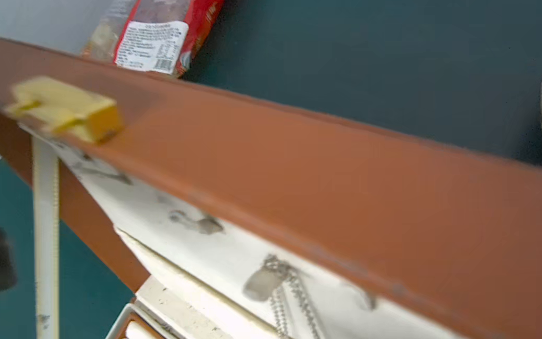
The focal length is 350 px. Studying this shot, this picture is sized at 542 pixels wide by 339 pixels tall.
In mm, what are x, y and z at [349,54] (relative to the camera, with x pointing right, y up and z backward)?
(86, 113, -397)

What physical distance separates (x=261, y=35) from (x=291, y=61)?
71mm

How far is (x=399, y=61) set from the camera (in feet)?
1.204

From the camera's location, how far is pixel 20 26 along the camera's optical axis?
54.9 centimetres

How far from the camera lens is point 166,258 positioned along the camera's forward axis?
200 millimetres

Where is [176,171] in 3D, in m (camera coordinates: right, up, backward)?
(-0.017, -0.001, -0.066)

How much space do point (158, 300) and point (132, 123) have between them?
7.86 inches

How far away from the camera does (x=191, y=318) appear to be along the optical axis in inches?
9.09

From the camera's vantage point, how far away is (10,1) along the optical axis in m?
0.535

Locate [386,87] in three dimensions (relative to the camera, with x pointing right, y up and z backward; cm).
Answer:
(11.5, 7.3, -35.6)

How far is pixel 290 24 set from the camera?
0.460m

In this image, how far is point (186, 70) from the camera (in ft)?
1.537

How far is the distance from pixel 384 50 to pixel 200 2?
243mm

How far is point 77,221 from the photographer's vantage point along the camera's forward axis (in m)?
0.204

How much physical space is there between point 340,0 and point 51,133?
0.435 meters

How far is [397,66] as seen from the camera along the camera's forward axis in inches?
14.35

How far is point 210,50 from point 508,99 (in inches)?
13.85
